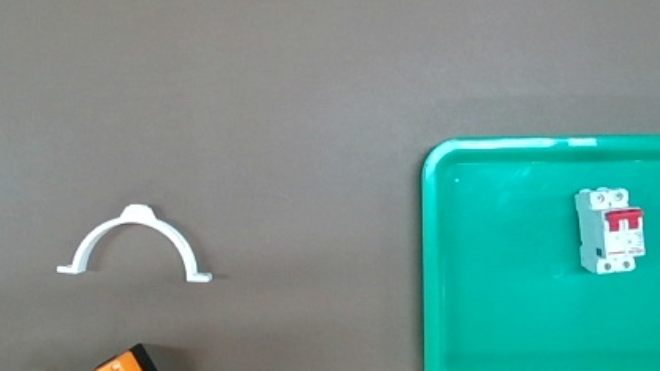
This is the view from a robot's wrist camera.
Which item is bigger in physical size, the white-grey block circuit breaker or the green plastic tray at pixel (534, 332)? The green plastic tray.
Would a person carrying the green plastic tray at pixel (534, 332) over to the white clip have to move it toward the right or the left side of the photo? Left.
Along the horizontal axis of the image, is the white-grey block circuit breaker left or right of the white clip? Right.
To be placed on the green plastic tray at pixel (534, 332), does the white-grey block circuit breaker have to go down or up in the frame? Down.
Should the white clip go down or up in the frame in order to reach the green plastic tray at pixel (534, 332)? Down.
